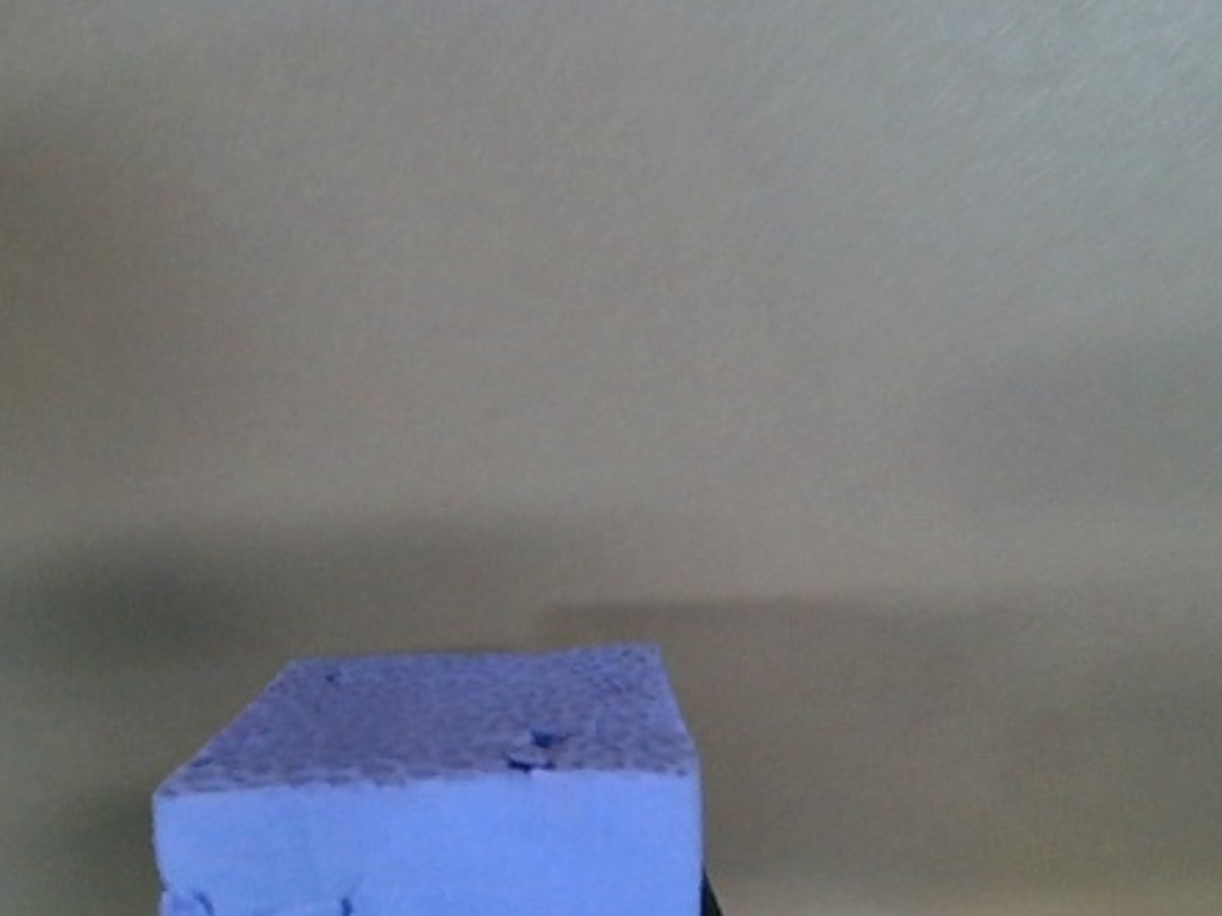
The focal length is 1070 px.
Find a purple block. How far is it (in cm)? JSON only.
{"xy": [428, 856], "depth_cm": 11.0}
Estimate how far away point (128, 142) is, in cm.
22.7
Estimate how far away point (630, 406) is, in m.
0.218
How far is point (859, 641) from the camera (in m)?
0.219
